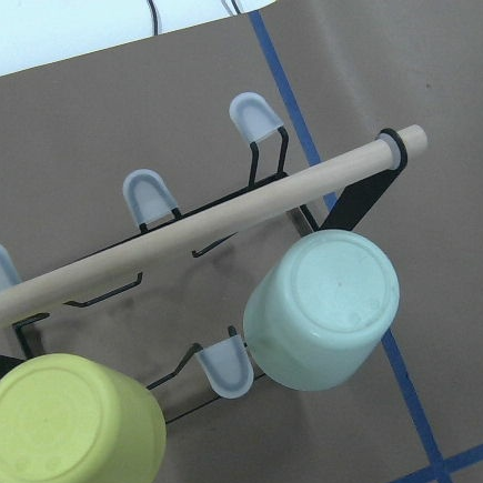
> Width of the green cup at (x=324, y=311) please.
(1) 5.9 cm
(2) 3.0 cm
(1) 5.9 cm
> How far apart are the light wooden rod at (x=159, y=247) and the green cup at (x=324, y=311) in real space, point to point?
(1) 22.1 cm
(2) 13.2 cm
(3) 7.9 cm
(3) 7.9 cm
> Tell me the distance from the viewpoint to the light wooden rod at (x=159, y=247).
(1) 20.9 cm
(2) 100.6 cm
(3) 45.9 cm
(4) 220.6 cm
(1) 20.9 cm
